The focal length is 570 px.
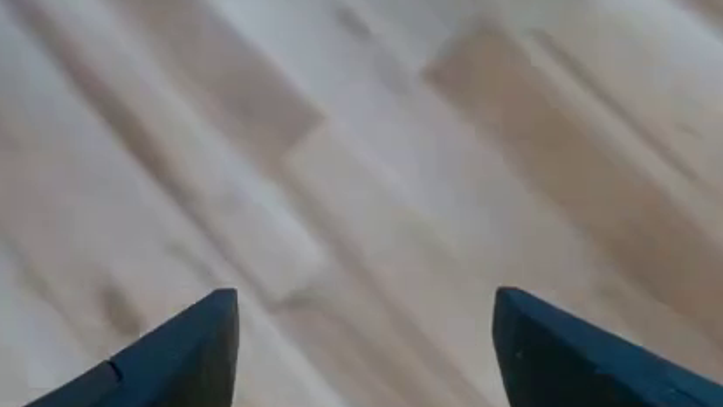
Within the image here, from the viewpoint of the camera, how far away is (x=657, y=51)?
0.241m

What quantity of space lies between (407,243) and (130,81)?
17.0cm

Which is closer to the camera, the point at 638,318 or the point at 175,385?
the point at 175,385

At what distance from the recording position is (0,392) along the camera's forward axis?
1.027 feet

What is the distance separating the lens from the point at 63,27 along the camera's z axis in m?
0.306

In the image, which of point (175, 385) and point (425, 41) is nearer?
point (175, 385)

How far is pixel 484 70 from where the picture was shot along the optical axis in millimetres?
256

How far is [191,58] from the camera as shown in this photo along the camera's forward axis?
288 millimetres

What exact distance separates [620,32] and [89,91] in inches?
10.33

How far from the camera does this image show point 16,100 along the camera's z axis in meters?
0.312

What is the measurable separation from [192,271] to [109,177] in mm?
71

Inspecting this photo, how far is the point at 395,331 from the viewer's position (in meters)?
0.264

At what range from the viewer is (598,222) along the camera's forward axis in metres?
0.245

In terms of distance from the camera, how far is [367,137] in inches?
10.52

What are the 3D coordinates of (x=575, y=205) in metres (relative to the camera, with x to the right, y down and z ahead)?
(0.090, 0.001, 0.247)

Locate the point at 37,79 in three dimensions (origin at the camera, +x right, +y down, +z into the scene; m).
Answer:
(-0.184, -0.071, 0.309)

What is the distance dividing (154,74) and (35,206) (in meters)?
0.105

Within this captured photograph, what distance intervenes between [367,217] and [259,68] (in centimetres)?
9.1

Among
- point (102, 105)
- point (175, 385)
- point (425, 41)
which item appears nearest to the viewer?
point (175, 385)

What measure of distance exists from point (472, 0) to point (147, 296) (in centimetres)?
21.6

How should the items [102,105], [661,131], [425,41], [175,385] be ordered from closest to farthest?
[175,385], [661,131], [425,41], [102,105]

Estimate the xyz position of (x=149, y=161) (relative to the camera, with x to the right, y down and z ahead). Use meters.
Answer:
(-0.112, -0.022, 0.293)

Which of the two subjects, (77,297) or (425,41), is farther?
(77,297)
